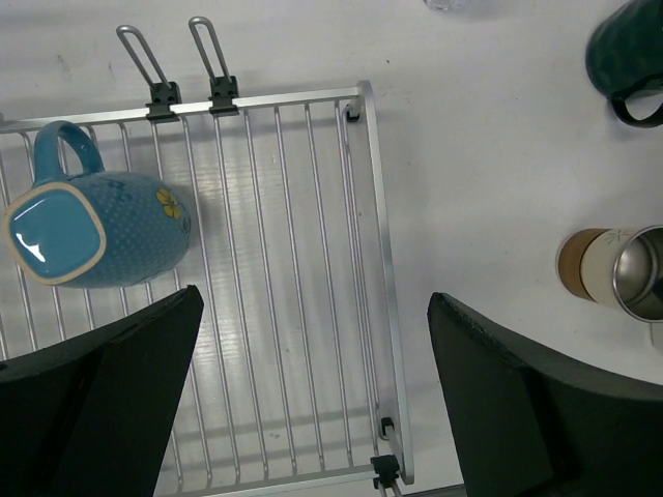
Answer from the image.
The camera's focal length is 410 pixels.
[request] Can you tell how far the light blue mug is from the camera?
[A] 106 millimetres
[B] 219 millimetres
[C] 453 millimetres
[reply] [B]
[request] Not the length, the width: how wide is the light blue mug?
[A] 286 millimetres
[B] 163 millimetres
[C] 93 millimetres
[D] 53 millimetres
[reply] [C]
